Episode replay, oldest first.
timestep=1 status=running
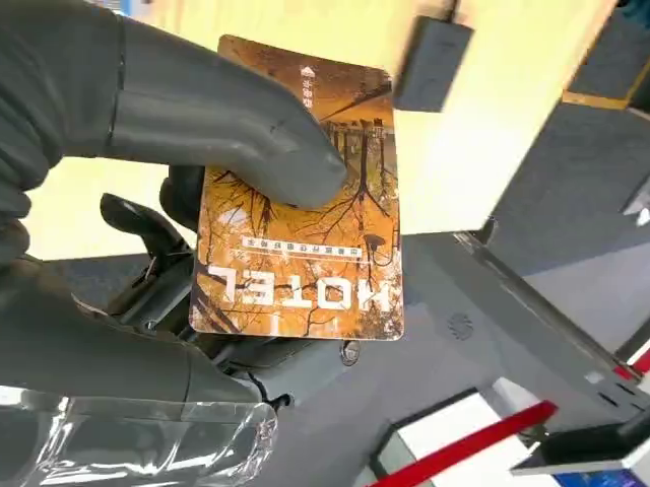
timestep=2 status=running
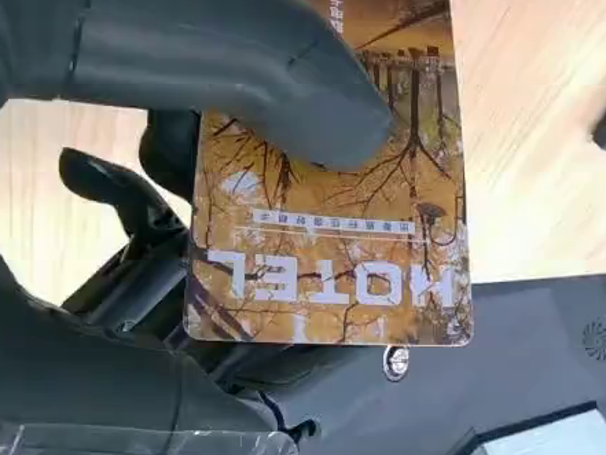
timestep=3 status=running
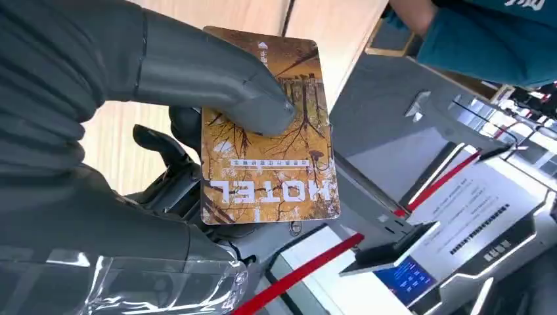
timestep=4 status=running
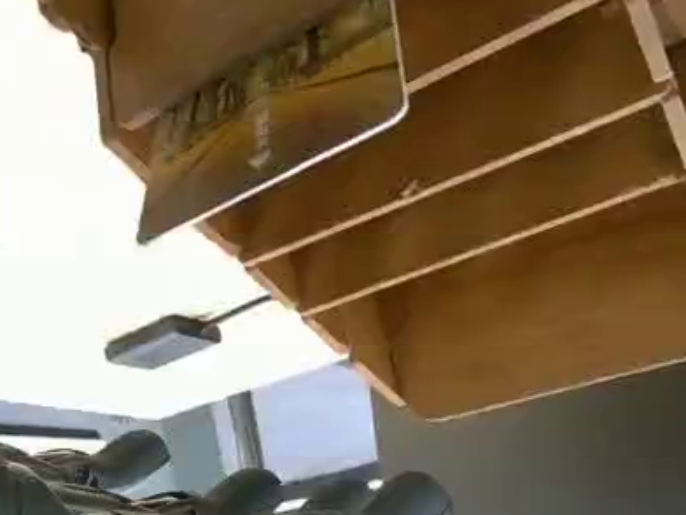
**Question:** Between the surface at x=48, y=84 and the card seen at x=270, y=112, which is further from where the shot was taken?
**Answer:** The surface at x=48, y=84

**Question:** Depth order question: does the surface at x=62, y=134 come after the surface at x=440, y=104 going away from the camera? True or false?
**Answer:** True

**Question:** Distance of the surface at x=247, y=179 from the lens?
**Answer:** Approximately 0.13 meters

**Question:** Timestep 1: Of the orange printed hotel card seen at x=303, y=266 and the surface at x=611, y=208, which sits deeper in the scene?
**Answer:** The surface at x=611, y=208

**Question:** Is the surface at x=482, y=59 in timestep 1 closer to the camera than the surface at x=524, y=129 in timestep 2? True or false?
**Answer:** False

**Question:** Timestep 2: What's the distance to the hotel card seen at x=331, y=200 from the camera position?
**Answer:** Approximately 0.11 meters

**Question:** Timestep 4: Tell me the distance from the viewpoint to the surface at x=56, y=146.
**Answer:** Approximately 0.30 meters

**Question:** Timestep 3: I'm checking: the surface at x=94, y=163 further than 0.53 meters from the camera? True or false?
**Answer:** False

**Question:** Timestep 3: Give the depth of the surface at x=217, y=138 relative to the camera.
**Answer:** Approximately 0.11 meters

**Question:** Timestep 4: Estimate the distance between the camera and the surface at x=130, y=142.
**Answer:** Approximately 0.16 meters

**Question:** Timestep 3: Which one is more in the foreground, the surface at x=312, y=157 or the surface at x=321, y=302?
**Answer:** The surface at x=312, y=157

